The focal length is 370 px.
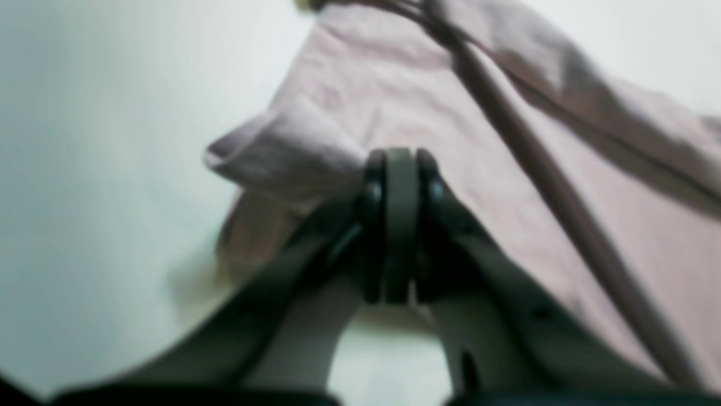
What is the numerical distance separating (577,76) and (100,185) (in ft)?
0.890

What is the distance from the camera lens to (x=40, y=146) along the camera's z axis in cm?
18.9

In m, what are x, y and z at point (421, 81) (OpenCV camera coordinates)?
(0.037, -0.074, 0.222)

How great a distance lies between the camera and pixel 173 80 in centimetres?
20.0

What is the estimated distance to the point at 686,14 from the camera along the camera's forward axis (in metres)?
0.255

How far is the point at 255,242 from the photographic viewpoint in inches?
7.61

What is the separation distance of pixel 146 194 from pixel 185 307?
0.194 feet

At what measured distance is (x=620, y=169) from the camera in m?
0.234

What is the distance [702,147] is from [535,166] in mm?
119

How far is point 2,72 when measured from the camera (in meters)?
0.189

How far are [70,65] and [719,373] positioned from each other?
1.363 feet

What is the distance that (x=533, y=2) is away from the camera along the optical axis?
0.774 feet

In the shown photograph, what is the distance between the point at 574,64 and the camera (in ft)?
0.712

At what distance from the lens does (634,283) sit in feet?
0.705

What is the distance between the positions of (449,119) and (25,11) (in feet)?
0.736

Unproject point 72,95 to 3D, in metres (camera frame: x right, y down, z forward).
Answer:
(-0.140, -0.053, 0.193)

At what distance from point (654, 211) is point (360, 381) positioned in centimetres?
21.8

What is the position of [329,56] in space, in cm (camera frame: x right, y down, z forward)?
(-1.7, -8.4, 21.4)
